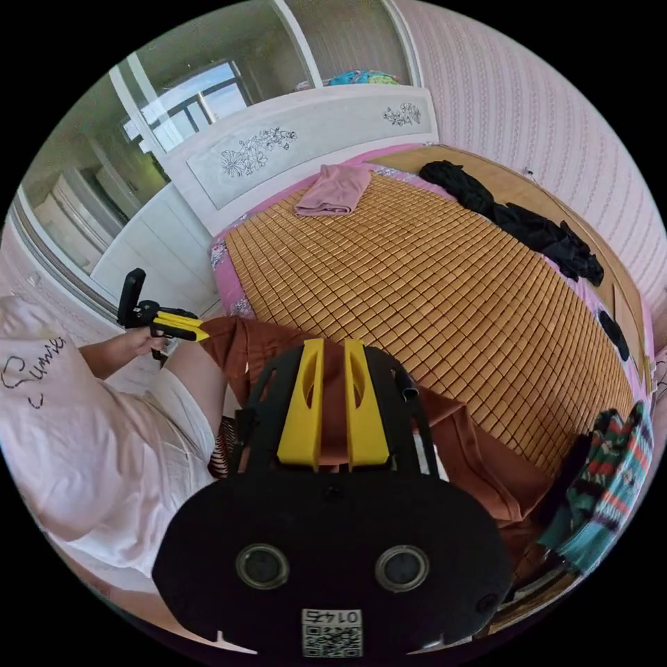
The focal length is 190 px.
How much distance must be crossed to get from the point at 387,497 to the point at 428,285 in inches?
16.02

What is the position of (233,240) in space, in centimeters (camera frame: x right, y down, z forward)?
(-39.6, -39.0, 64.7)

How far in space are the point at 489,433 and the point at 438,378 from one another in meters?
0.132

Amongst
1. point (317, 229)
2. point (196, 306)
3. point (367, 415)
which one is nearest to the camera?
point (367, 415)

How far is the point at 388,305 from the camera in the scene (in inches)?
14.53

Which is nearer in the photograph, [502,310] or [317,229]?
[502,310]

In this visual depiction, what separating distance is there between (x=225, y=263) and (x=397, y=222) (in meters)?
0.580

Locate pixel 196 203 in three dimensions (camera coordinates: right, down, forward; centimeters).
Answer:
(-60.1, -59.5, 59.1)

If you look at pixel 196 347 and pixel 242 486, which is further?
pixel 196 347

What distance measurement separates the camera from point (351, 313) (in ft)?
1.240

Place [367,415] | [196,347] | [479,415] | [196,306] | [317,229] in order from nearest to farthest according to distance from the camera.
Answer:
[367,415], [479,415], [196,347], [317,229], [196,306]

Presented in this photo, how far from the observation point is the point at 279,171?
68.5 cm

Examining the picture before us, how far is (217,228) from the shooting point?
73.2cm

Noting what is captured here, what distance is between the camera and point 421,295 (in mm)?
364

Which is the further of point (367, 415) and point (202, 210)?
point (202, 210)

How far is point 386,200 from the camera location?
54.5cm

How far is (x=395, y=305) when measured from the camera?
1.199 feet

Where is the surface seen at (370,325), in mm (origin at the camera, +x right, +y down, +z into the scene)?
(68, -27, 357)

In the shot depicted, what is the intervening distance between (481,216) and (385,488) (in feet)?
2.454

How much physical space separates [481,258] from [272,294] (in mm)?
530

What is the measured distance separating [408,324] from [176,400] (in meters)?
0.469

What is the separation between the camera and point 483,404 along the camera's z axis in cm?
25.4

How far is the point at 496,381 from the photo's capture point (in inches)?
10.37
